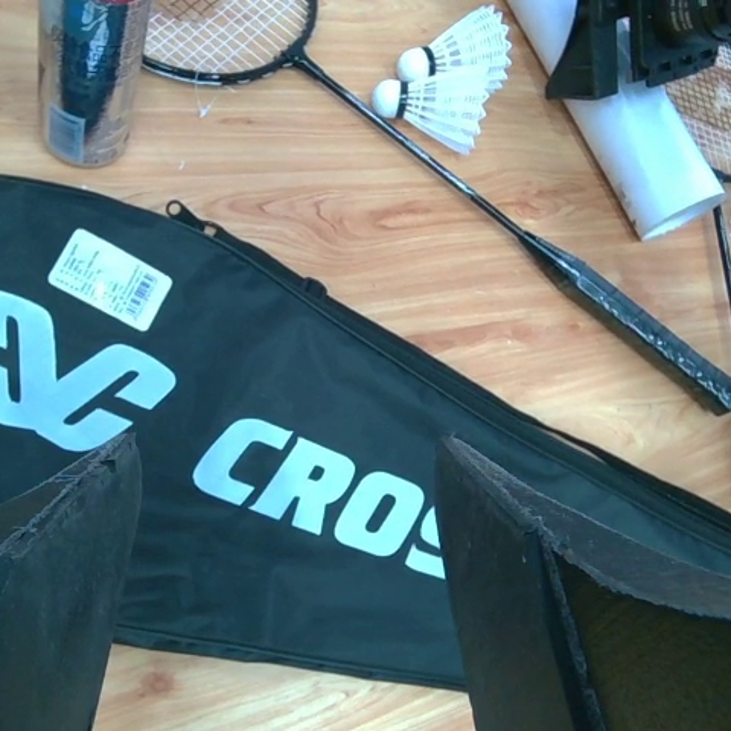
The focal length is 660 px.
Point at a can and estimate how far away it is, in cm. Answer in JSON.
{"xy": [107, 52], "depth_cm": 31.9}
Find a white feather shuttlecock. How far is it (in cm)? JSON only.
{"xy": [439, 102], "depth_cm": 46.4}
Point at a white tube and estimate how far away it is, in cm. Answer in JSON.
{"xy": [667, 189], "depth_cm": 50.3}
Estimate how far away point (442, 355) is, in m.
0.44
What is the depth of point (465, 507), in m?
0.12
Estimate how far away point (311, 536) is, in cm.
36.4
